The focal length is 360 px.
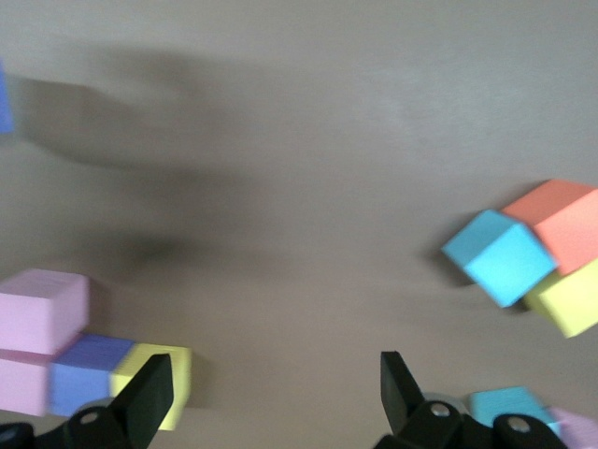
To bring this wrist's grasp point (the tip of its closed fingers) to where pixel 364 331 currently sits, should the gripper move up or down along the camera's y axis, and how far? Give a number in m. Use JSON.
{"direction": "down", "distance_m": 0.059}

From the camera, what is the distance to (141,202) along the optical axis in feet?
1.228

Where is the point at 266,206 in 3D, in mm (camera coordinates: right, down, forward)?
(-36, -20, 374)

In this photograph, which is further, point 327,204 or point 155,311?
point 155,311

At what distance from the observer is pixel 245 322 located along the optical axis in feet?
1.328

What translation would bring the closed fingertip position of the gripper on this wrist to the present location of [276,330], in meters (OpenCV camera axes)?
(-0.018, 0.058, 0.243)

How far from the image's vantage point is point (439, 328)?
1.334 ft

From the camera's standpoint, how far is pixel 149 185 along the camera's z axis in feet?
1.214

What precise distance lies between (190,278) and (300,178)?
16.1cm

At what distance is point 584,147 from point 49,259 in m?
0.572

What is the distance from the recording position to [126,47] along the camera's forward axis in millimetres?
340

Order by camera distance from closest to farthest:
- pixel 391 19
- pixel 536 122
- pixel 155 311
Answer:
pixel 391 19, pixel 536 122, pixel 155 311

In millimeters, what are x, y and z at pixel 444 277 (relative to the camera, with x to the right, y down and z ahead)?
(155, 56, 392)

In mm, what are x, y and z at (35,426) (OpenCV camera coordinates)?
(-328, 246, 442)

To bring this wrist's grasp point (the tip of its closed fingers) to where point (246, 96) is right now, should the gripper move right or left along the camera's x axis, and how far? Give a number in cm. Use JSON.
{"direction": "left", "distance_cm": 4.2}

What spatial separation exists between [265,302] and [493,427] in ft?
1.043

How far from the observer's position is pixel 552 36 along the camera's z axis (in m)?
0.335

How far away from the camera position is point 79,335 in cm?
40.1

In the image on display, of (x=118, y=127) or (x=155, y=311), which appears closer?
(x=118, y=127)

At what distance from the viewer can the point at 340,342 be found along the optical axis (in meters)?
0.411

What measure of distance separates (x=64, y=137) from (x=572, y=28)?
0.500m

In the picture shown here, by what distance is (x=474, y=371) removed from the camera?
0.420m

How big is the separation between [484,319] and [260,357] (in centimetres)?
25.8

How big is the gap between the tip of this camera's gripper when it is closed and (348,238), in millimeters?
232

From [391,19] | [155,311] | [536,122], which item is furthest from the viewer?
[155,311]

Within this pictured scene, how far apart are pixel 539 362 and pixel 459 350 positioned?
0.320 feet

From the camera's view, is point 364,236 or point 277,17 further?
point 364,236
